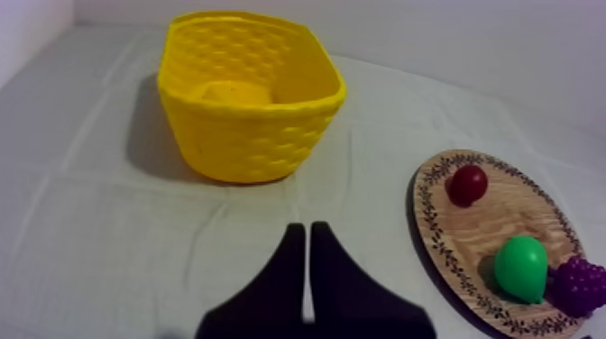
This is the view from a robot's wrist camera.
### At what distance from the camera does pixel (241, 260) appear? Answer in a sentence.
The distance between the lens and pixel (241, 260) is 31.5 cm.

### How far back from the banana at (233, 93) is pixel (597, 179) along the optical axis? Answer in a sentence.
Relative to the camera, pixel (597, 179) is deeper than the banana at (233, 93) by 12.7 cm.

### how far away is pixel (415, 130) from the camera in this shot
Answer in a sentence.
The distance from the camera to pixel (415, 130) comes out to 55.3 cm.

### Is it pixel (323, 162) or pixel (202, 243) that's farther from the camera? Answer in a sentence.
Of the pair pixel (323, 162) and pixel (202, 243), the one farther out is pixel (323, 162).

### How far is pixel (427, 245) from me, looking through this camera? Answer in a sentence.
Pixel (427, 245) lies at roughly 36.1 cm from the camera.

